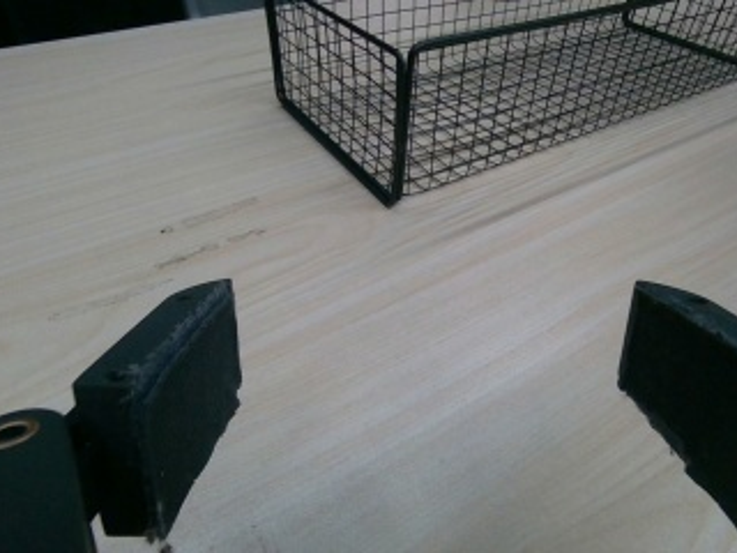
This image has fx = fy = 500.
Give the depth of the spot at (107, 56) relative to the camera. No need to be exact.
The camera is 16 inches from the spot at (107, 56).
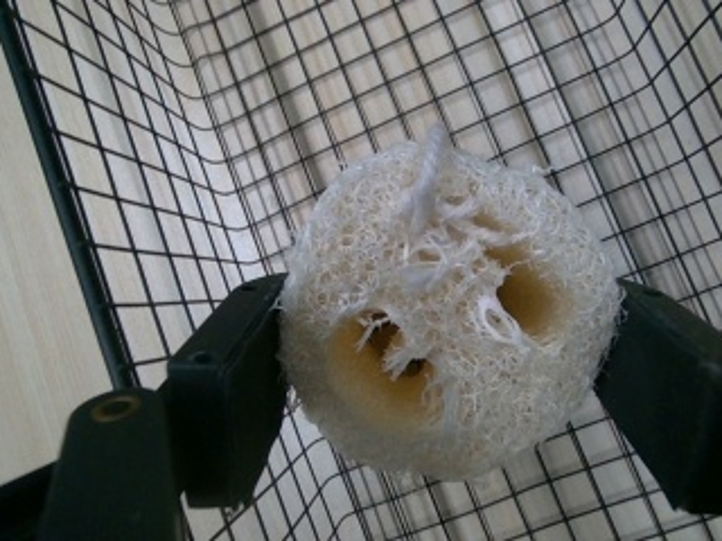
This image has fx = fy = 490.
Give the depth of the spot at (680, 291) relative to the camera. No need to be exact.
The camera is 6 inches from the spot at (680, 291).
